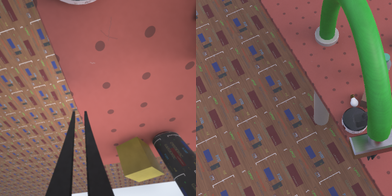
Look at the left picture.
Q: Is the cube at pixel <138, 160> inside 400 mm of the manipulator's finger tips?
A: Yes.
